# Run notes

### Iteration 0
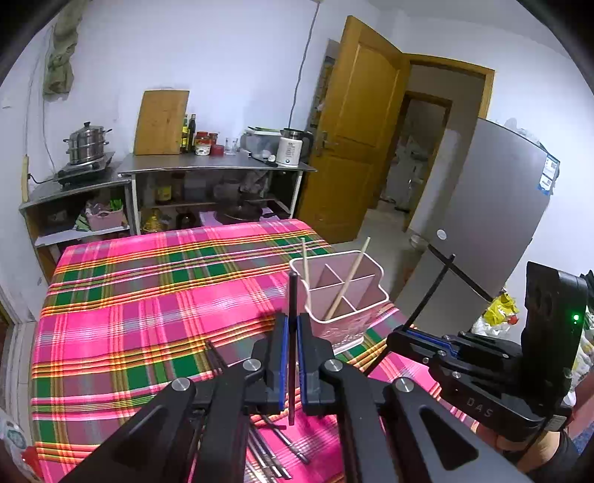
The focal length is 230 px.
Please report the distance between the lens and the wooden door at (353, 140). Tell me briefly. Around 1.63 metres.

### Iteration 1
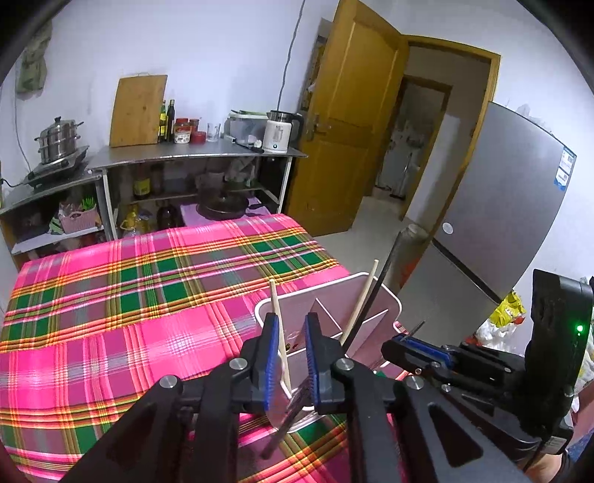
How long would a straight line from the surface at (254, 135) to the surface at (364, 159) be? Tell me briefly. 0.95 metres or so.
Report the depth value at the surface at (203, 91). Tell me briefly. About 1.13 metres from the camera.
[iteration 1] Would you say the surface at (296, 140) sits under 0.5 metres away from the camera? No.

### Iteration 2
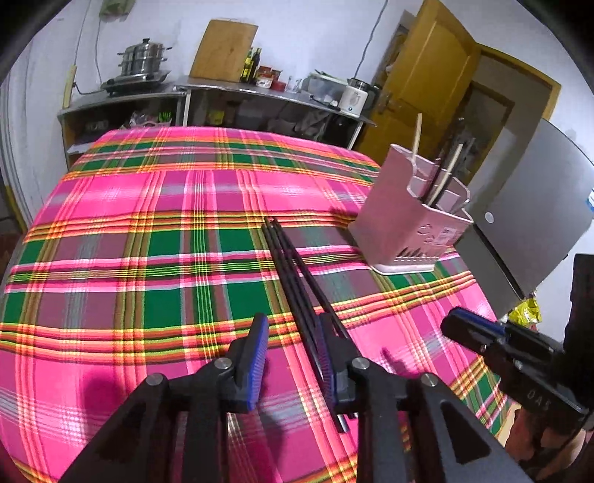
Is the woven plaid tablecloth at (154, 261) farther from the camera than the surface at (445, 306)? No.

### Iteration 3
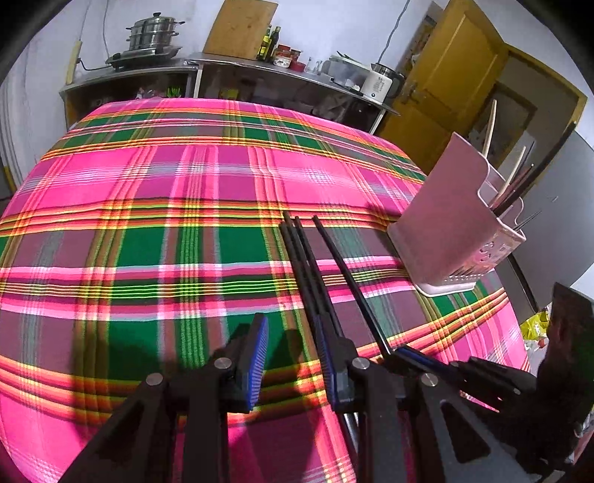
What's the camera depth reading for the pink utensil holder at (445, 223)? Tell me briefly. About 0.18 metres.
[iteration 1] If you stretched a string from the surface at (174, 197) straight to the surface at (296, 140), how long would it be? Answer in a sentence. That's roughly 0.81 metres.
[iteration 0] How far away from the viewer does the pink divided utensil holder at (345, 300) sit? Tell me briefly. Depth: 0.33 metres.
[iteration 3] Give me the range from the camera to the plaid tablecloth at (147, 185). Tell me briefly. About 0.18 metres.
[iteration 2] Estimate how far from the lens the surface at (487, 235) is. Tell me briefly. 0.88 metres.
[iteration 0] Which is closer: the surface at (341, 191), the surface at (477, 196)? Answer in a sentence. The surface at (477, 196) is in front.
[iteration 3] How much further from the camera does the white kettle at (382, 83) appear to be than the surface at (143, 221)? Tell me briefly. Looks like 0.82 metres.
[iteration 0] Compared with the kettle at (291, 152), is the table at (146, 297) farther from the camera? No.
